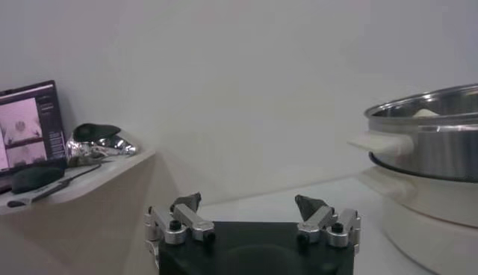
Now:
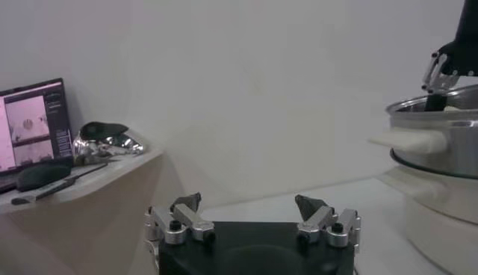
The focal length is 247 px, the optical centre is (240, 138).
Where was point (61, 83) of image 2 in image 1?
[53, 85]
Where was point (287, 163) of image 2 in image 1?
[276, 162]
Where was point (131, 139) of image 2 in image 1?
[123, 140]
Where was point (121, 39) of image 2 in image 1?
[112, 42]
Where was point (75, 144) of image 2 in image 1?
[68, 145]
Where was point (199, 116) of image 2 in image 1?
[191, 117]
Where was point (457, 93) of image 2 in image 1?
[430, 96]
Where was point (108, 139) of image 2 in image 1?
[101, 140]
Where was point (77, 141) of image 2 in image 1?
[70, 143]
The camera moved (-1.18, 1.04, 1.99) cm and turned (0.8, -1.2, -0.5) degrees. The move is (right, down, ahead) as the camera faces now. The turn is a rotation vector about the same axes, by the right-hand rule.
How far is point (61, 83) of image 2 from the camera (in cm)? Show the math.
Same point in image 1: (53, 85)
Lens distortion: small
With the camera's turn undone = (53, 85) rotated by (-0.8, 1.2, 0.5) degrees = (62, 88)
Disparity in y = 88 − 83 = 5 px, too small to triangulate
Estimated depth ≈ 69.4 cm
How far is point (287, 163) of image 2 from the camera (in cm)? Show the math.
Same point in image 1: (276, 162)
Lens distortion: small
With the camera's turn undone = (276, 162) rotated by (-0.8, 1.2, 0.5) degrees = (281, 166)
Disparity in x = 281 − 287 = -6 px, too small to triangulate
Estimated depth ≈ 69.8 cm
